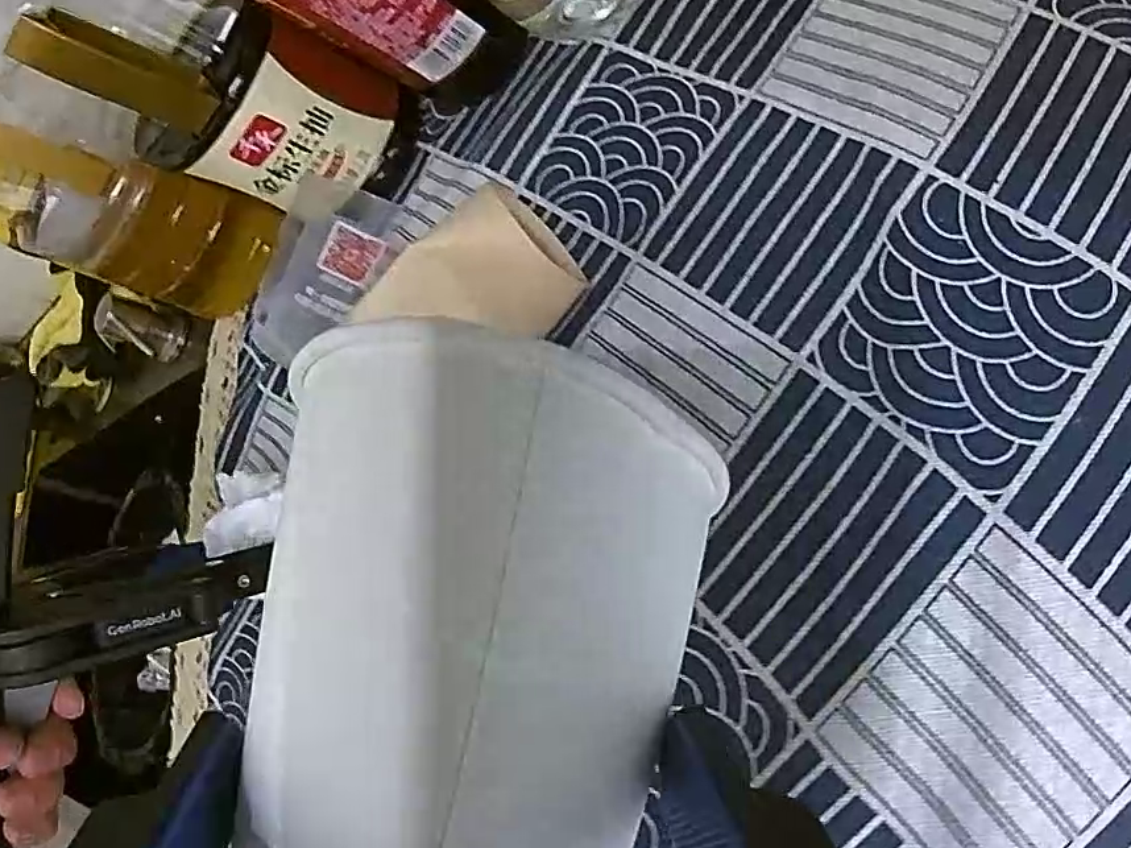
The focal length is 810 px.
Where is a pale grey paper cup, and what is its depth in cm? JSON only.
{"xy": [468, 690], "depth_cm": 9.6}
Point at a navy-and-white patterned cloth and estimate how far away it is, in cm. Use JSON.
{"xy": [1114, 387], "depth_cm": 14.7}
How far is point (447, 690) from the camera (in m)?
0.096
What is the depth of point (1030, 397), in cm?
16.4
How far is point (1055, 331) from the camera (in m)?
0.160
